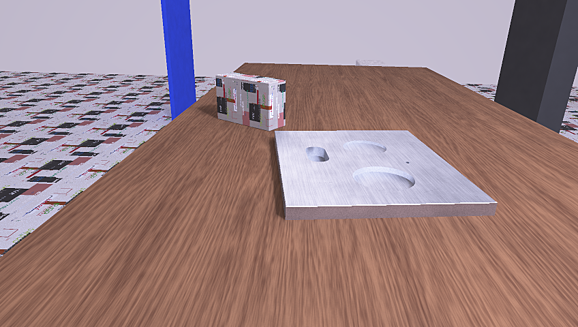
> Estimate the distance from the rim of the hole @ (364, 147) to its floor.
Approximately 0.3 cm
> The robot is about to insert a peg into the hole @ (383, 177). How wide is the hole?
Approximately 5.2 cm
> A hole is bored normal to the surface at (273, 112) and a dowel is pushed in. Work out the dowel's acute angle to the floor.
Approximately 0°
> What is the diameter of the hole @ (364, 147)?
Approximately 4.5 cm
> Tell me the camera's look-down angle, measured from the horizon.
Approximately 21°
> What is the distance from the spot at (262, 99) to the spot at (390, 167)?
Approximately 19.8 cm
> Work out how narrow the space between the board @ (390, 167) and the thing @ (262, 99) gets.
Approximately 3.4 cm
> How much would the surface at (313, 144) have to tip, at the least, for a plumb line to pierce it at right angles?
Approximately 2°
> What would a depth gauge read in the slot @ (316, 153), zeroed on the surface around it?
Approximately 1.0 cm
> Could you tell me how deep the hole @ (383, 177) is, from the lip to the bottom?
Approximately 0.5 cm
